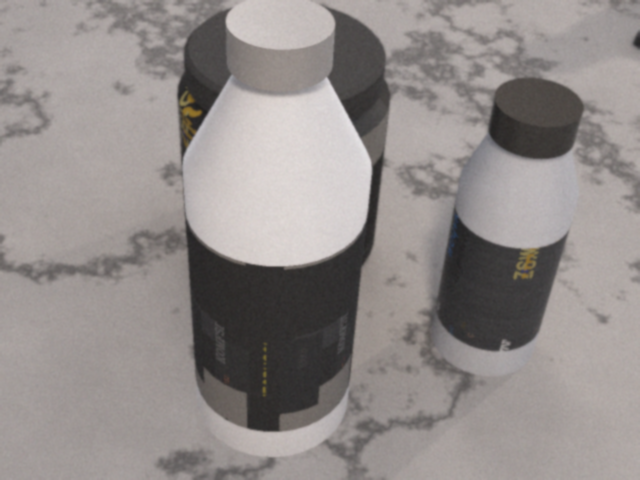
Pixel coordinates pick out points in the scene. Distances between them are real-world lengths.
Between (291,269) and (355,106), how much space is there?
93 mm

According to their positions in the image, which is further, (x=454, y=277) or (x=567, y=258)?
(x=567, y=258)

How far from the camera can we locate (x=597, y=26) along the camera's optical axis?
1.969 feet

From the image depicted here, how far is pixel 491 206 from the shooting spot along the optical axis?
1.072ft

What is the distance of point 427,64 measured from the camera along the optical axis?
55.6cm

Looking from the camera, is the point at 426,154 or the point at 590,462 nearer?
the point at 590,462

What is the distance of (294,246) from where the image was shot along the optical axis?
0.909ft

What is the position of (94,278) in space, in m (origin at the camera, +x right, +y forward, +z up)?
(-0.098, 0.410, -0.017)

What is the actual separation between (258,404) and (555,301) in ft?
0.508

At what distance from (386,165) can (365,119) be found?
12.0 cm

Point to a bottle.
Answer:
[275,235]

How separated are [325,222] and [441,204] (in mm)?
193

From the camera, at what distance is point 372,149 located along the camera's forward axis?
371 mm

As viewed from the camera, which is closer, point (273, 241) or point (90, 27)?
point (273, 241)

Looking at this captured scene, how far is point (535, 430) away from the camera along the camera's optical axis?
360 mm

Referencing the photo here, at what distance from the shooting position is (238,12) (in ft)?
0.860

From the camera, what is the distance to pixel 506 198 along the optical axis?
1.061ft

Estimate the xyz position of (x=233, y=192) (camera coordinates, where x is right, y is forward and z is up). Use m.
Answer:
(-0.025, 0.271, 0.014)
